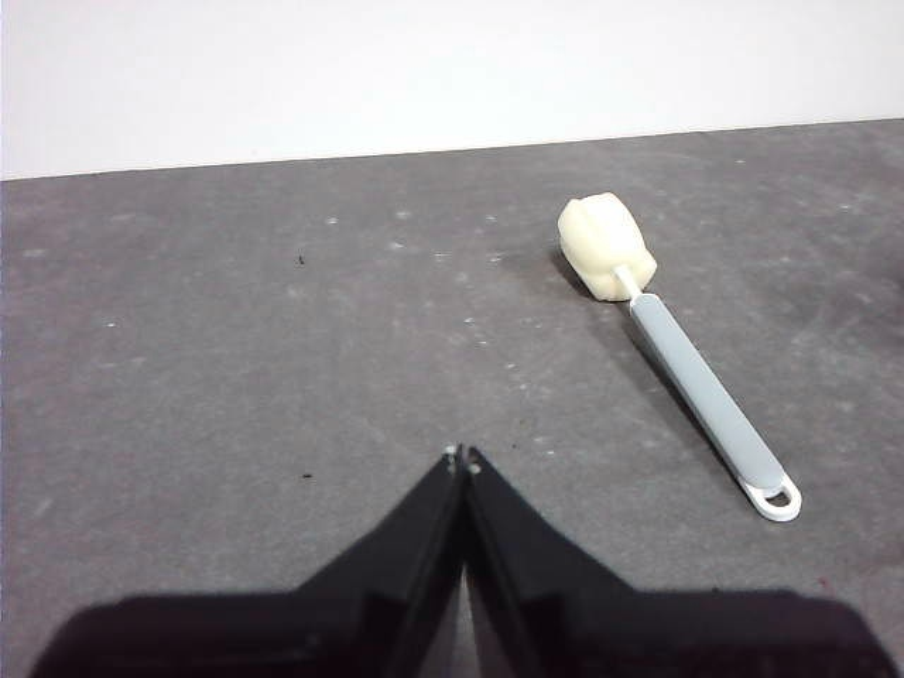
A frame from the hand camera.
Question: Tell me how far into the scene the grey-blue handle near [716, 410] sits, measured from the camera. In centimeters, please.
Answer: About 31.7 centimeters.

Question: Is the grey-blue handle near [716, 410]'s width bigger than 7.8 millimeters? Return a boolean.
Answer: true

